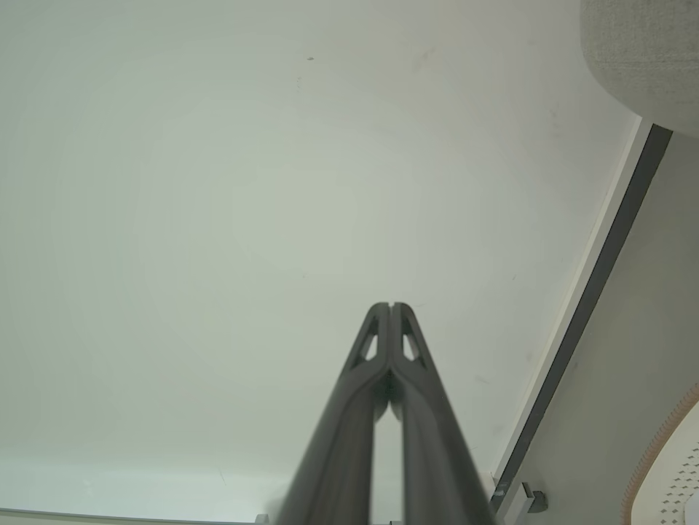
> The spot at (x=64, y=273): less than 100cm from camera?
Yes
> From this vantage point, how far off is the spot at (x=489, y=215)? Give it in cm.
61.2
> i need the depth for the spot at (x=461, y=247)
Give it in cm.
64.2
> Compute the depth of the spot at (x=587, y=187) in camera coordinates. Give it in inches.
22.7
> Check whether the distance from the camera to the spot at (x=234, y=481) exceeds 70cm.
Yes
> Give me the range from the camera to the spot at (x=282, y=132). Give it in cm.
58.3
